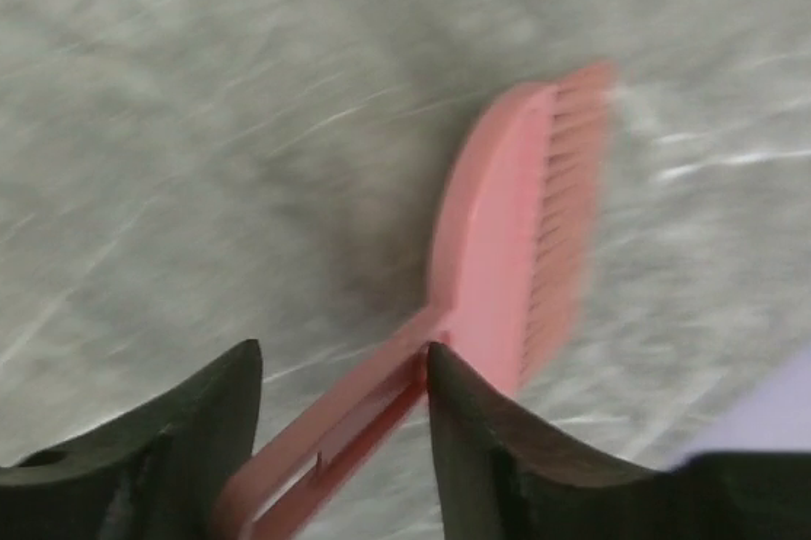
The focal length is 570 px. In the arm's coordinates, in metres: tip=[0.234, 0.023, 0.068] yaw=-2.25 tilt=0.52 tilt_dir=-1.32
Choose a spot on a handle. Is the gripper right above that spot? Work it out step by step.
Handle: at (342, 428)
Spot straight below the gripper: (341, 357)
Offset right in the image: about -0.008 m
Offset up in the image: about 0.002 m
Image right, in the arm's axes = (cos(yaw), sin(yaw)) = (cos(-2.25), sin(-2.25)) = (-0.628, -0.778)
Image up, in the arm's axes = (-sin(yaw), cos(yaw)) = (0.778, -0.628)
Move = offset right * image right + offset up * image up = -0.008 * (-0.628, -0.778) + 0.002 * (0.778, -0.628) = (0.007, 0.005) m
New position = tip + move = (0.234, 0.023) + (0.007, 0.005) = (0.241, 0.028) m
Length of the move = sqrt(0.007^2 + 0.005^2) = 0.009 m
Lined up (within 0.02 m)? 0.009 < 0.02, so yes
